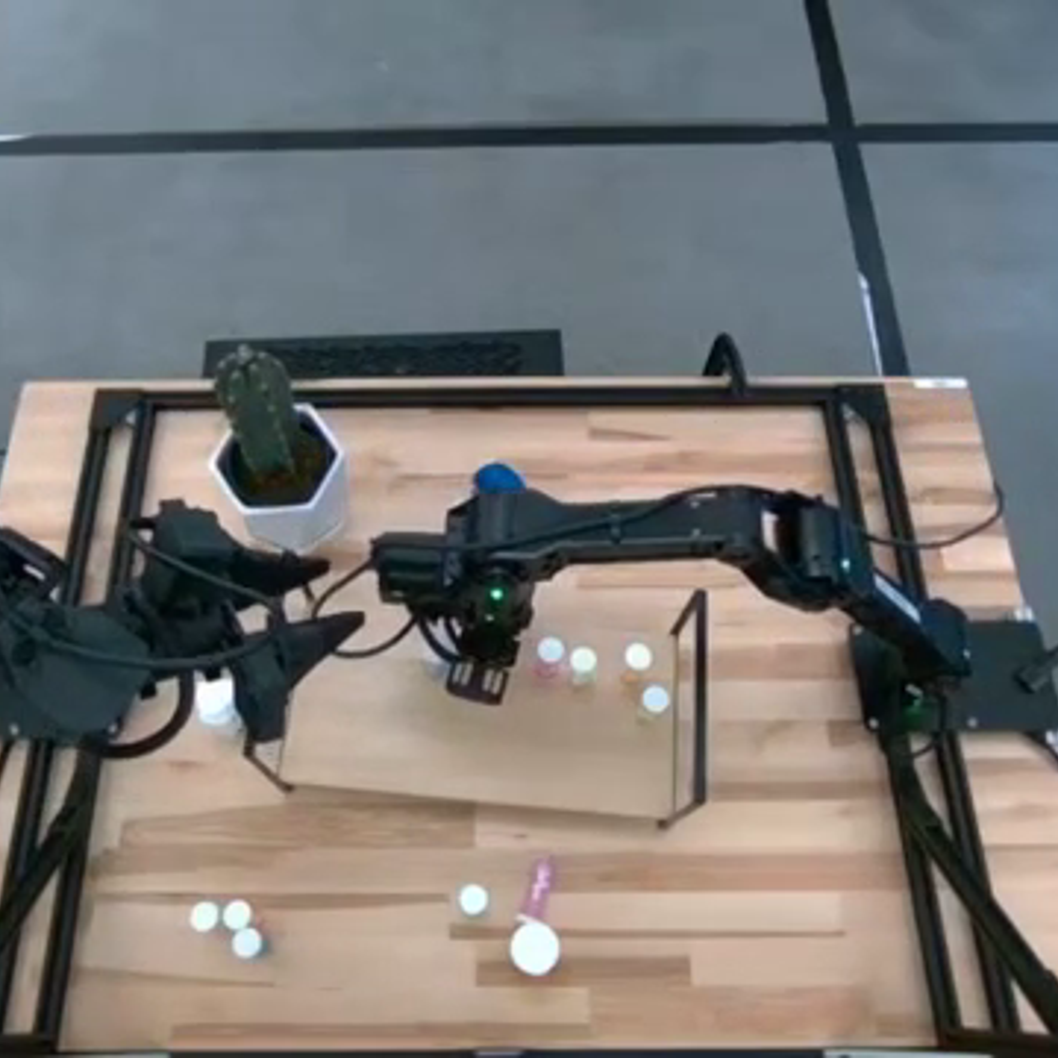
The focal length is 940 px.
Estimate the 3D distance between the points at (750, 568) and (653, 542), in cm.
8.2
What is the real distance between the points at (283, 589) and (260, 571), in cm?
2.4
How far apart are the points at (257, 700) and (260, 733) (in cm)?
2.7
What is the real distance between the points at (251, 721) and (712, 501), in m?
0.38
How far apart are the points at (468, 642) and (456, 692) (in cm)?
6.5
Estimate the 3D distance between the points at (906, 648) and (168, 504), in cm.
69.0
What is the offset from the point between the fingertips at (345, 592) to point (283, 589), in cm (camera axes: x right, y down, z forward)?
-4.5, -0.1, 1.3
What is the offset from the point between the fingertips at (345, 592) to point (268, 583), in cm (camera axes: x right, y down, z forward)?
-5.4, -0.6, 0.5
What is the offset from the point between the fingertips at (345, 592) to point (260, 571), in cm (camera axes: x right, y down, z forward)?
-5.8, -1.4, -0.3
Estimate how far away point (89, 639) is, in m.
0.48
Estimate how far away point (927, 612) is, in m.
0.89
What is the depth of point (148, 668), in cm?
56.5
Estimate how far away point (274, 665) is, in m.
0.54
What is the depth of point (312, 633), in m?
0.59
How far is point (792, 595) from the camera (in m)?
0.74
